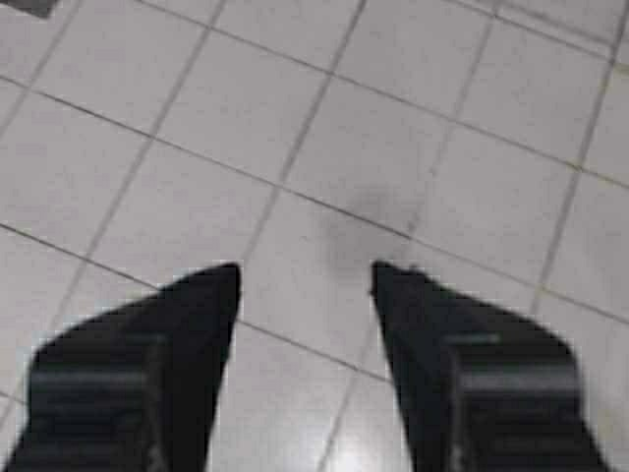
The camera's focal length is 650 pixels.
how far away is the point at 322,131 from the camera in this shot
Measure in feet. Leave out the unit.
4.4

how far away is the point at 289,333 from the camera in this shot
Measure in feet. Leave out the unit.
4.0

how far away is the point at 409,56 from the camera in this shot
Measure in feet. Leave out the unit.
4.6

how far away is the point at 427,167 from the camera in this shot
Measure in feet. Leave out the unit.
4.4

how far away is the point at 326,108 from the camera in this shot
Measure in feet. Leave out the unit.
4.4

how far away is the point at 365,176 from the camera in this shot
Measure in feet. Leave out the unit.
4.3

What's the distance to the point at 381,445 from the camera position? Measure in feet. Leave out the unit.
3.9

